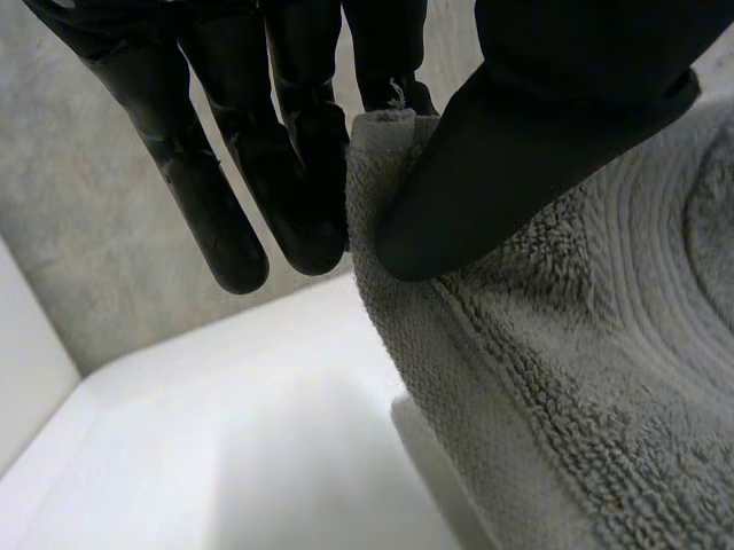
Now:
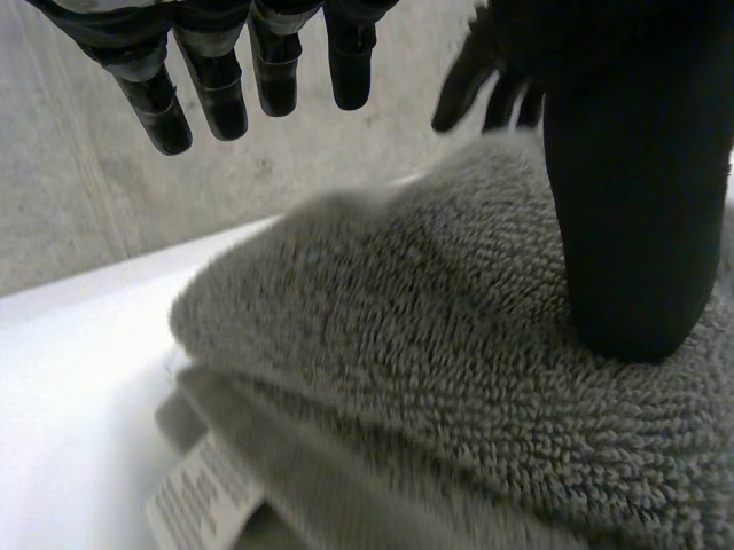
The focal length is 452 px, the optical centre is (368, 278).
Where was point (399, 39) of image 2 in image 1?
out of view
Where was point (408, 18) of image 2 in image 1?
out of view
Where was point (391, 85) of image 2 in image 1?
out of view
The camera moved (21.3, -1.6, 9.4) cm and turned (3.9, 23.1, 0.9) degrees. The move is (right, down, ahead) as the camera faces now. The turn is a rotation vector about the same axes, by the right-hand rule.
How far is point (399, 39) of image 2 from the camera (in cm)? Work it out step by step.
In image 1: out of view, so can't triangulate
Estimated depth ≈ 74.5 cm
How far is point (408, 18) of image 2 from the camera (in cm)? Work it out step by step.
In image 1: out of view, so can't triangulate
Estimated depth ≈ 74.9 cm
